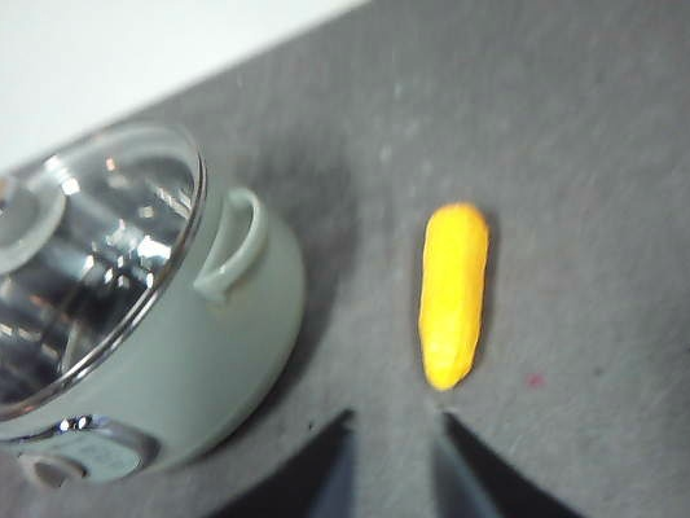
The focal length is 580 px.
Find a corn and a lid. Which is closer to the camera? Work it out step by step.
Corn: at (457, 227), depth ≈ 39.1 cm
Lid: at (88, 232), depth ≈ 46.7 cm
Compare the depths: 39.1 < 46.7
Answer: corn
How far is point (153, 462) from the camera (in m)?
0.39
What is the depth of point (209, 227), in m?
0.36
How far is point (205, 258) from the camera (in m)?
0.35
